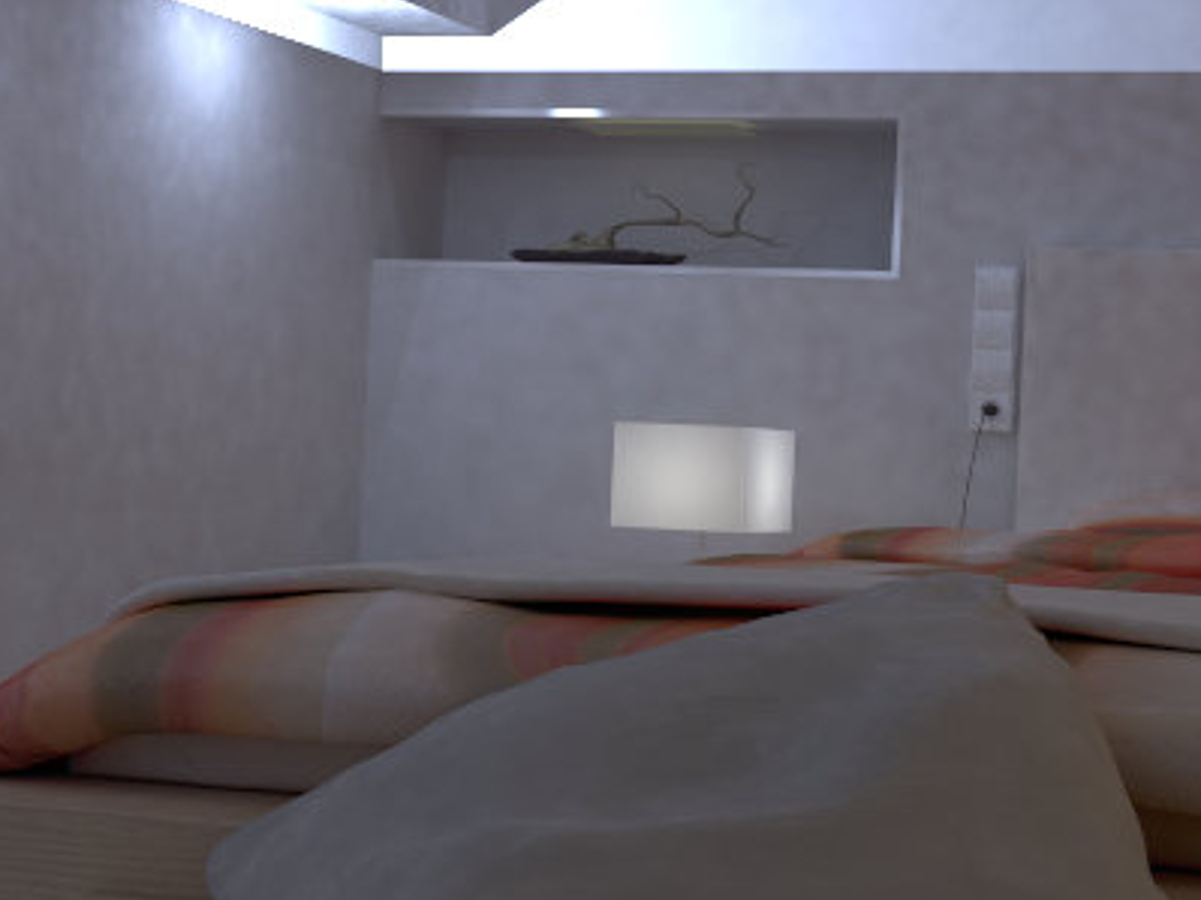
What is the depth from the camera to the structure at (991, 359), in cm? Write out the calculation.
Edge pixels: (996, 266), (992, 433)
Physical span across the view ≈ 29.2 cm
Span in pixels = √((996 − 992)² + (433 − 266)²) = 167 px
Focal length ≈ 2670 px
Distance from the camera = focal length × physical span / span in pixels = 2670 × 29.2 / 167 = 466.9 cm
